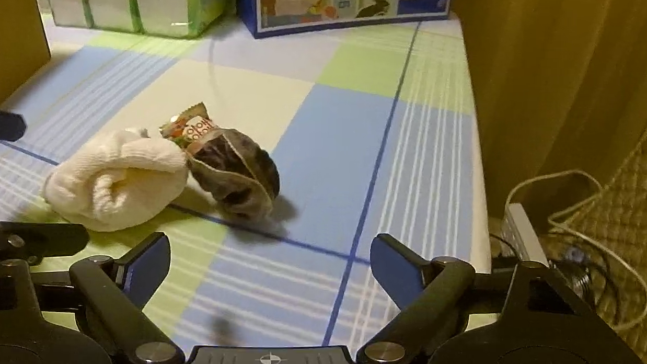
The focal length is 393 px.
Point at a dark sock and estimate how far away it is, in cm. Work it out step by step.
Pixel: (237, 173)
Endpoints: (206, 142), (270, 204)
Apparent size = sqrt((270 - 206)**2 + (204 - 142)**2) = 89 px
Physical size ~ 5.0 cm
Depth = focal length * physical size / apparent size = 393 * 5.0 / 89 = 22.1 cm
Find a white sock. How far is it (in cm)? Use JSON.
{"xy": [119, 184], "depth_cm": 21.3}
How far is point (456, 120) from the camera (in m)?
0.314
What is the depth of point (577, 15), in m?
0.441
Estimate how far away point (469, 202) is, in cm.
24.4
